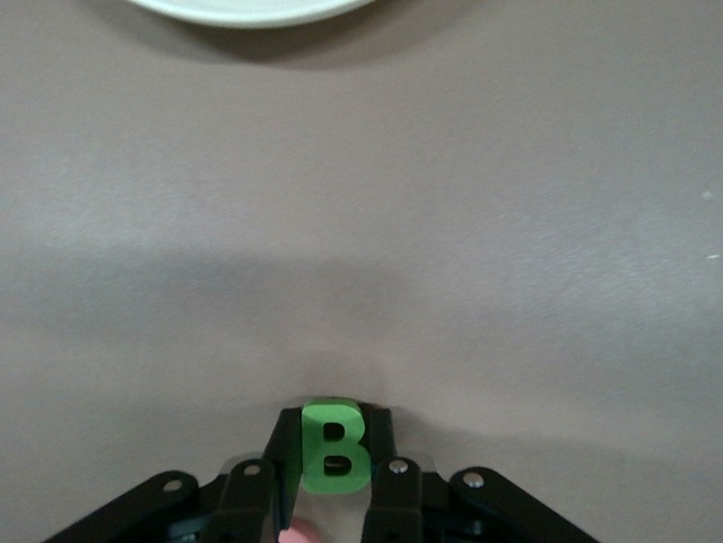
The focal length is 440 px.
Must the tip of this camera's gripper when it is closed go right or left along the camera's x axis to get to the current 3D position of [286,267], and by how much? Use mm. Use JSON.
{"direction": "left", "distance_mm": 18}

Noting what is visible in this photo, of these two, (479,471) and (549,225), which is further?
(549,225)

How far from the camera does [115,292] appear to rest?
168 mm

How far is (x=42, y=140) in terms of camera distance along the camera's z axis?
0.17 m

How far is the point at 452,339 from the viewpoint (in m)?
0.16

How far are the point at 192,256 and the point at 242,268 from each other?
0.02 metres

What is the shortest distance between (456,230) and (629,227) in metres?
0.06

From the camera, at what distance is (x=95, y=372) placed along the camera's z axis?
6.62 inches

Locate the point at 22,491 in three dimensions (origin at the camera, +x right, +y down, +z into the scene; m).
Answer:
(-0.133, 0.085, 0.169)

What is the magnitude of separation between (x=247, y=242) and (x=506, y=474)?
12.8 cm

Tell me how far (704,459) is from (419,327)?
11.1 cm

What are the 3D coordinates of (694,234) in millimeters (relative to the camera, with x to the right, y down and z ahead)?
(118, -14, 155)

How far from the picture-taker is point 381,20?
0.537 feet

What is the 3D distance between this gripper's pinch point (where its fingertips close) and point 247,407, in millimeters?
34

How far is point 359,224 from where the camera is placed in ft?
0.54

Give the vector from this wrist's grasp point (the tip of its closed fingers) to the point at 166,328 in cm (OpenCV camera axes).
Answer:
(-6.5, -3.9, 0.3)

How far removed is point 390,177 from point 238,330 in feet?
0.27

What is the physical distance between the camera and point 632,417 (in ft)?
0.51

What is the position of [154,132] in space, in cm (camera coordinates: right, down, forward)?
(-8.1, -5.4, 16.8)

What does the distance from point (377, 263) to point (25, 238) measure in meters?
0.14

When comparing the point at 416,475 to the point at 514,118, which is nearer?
the point at 416,475

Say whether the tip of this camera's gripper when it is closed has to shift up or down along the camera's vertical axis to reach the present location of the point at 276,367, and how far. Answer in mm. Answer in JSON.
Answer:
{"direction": "up", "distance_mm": 25}

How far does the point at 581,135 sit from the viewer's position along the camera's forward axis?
0.16 meters

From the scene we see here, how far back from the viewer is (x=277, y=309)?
0.539 feet
